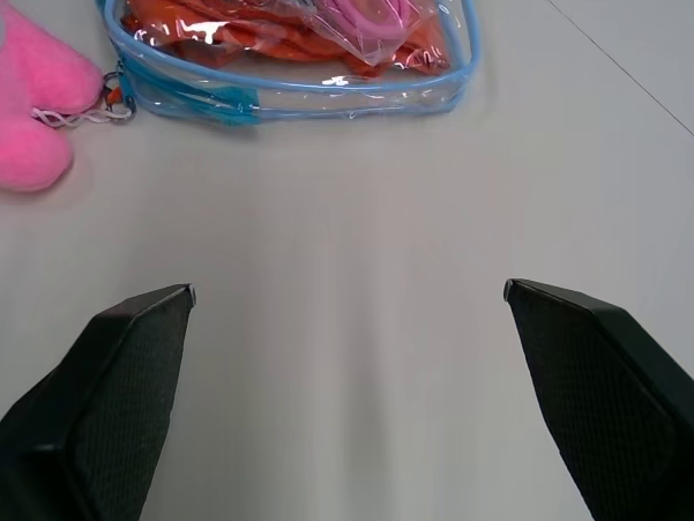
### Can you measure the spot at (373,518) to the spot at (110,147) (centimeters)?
around 22 cm

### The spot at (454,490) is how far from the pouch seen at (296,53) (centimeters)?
around 22 cm

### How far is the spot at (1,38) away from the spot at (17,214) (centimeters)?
around 8 cm

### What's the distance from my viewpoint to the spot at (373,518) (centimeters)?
around 18 cm

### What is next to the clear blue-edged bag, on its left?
a pink plush item

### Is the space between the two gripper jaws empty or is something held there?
empty

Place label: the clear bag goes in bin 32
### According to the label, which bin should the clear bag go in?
bin 32

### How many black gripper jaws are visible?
two

